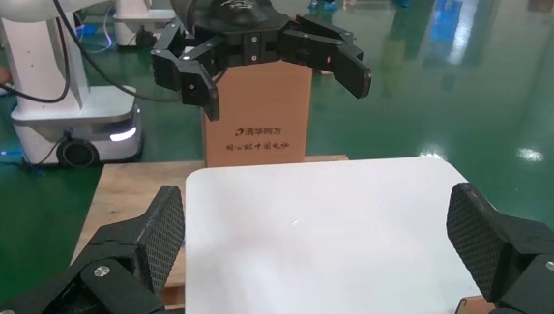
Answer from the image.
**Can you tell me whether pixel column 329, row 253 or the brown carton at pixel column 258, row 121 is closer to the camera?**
pixel column 329, row 253

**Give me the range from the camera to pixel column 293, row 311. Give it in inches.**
22.7

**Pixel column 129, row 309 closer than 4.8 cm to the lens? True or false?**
false

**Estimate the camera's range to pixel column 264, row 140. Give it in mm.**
1716

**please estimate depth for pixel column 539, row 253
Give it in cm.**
10.1

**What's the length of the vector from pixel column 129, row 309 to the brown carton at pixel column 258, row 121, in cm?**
159.0

